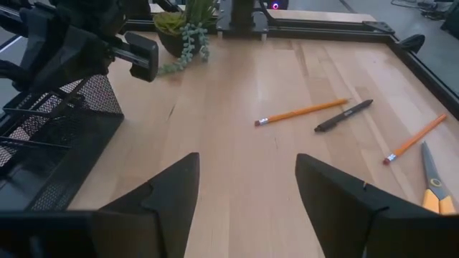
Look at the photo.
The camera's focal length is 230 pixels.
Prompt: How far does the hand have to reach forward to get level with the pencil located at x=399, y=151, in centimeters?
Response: 20.5

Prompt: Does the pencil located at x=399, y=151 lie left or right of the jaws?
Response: right

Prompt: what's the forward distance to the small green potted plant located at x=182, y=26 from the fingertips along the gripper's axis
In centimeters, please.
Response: 39.4

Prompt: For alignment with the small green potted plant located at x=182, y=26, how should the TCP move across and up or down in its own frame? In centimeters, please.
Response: 10.2 to the left, 8.4 up

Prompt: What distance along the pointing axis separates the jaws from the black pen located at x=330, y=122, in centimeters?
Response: 25.0

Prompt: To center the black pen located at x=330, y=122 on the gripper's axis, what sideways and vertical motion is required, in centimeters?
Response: 14.7 to the right, 6.3 down

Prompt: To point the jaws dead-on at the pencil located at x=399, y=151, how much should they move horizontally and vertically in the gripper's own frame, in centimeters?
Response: 23.3 to the right, 9.2 down

